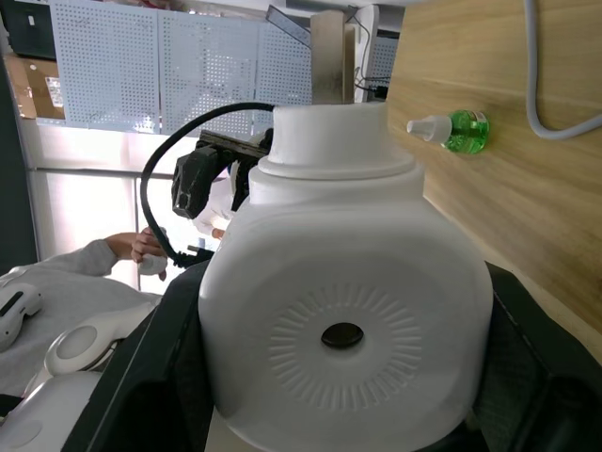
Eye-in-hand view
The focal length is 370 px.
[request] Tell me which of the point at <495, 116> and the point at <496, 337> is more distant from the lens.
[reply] Between the point at <495, 116> and the point at <496, 337>, the more distant from the lens is the point at <495, 116>.
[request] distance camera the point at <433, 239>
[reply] In camera coordinates, the point at <433, 239> has a depth of 63 millimetres.
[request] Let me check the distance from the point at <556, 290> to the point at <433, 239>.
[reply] As the crow flies, the point at <556, 290> to the point at <433, 239> is 265 millimetres.
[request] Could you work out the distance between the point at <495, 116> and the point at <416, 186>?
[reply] Going straight from the point at <495, 116> to the point at <416, 186> covers 329 millimetres.
